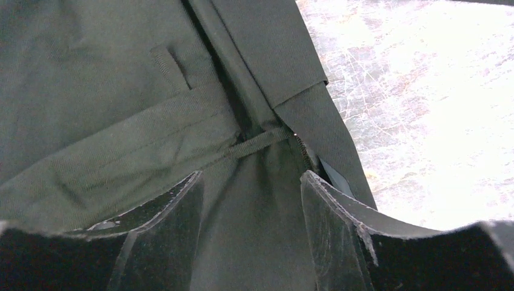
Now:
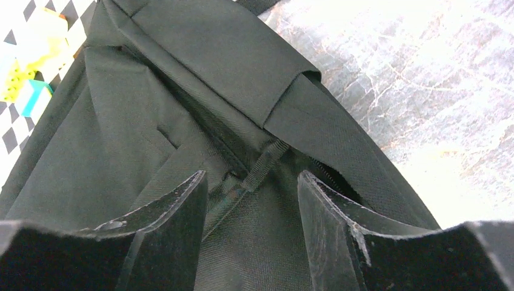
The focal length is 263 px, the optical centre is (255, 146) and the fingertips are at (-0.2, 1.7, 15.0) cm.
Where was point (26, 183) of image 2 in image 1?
out of view
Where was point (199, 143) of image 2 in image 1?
[215, 95]
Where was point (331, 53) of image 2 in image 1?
[329, 66]
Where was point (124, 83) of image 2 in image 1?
out of view
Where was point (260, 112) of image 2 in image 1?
[277, 95]
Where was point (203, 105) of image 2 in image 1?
[223, 61]
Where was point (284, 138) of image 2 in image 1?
[294, 129]
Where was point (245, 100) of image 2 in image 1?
[266, 77]
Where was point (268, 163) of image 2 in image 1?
[267, 141]
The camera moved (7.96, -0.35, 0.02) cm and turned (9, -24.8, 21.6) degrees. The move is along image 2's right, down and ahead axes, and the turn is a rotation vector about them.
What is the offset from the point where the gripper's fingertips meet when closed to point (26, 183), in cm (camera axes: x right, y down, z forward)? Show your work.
In image 1: out of view, so can't triangulate
Depth by eye ≈ 25.5 cm
Right of the camera ≈ -22.5 cm
Down from the camera ≈ 3.7 cm
Offset = (right, down, depth) − fingertips = (-22.5, 3.7, 25.5) − (-0.2, 1.7, 15.0) = (-22.3, 2.0, 10.5) cm
Would the fingertips close on that exact spot? no
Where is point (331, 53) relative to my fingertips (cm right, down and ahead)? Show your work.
In image 1: (329, 66)
Lens distortion: small
Corrected for the turn = (329, 66) rotated by (-9, 24.8, -21.6) degrees = (431, 48)
Disparity in x = 431 − 331 = 100 px
Pixels from centre = 431 − 255 = 176 px
Depth = (focal length × move right − pixels from centre × move ahead) ÷ disparity = (263 × 7.96 − 176 × 0.02) ÷ 100 = (2093.48 − 3.52) ÷ 100 = 2089.96 ÷ 100 = 20.9 cm
Right of the camera = (x − centre x) × depth ÷ focal length = (331 − 255) × 20.9 ÷ 263 = 6.0 cm
Down from the camera = (y − centre y) × depth ÷ focal length = (53 − 146) × 20.9 ÷ 263 = -7.4 cm
Offset = (right, down, depth) − fingertips = (6.0, -7.4, 20.9) − (-0.2, 1.7, 15.0) = (6.2, -9.1, 5.9) cm
Would the fingertips close on that exact spot? no
